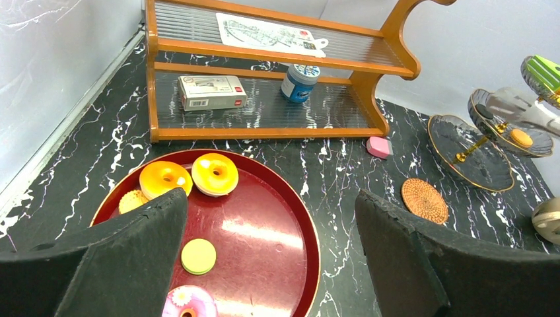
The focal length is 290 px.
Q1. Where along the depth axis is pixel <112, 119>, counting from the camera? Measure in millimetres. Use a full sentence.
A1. The z-distance from the camera to pixel <112, 119> is 464 mm.

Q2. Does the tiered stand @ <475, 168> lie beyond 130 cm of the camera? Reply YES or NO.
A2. NO

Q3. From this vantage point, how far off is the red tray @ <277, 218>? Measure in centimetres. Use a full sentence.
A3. From the lens, the red tray @ <277, 218> is about 44.8 cm away.

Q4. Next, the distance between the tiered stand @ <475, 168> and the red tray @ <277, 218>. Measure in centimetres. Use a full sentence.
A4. The real-world distance between the tiered stand @ <475, 168> and the red tray @ <277, 218> is approximately 57.2 cm.

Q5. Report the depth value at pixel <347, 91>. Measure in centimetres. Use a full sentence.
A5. The distance between the lens and pixel <347, 91> is 72.5 cm.

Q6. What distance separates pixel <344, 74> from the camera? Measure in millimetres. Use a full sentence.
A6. Measured from the camera, pixel <344, 74> is 735 mm away.

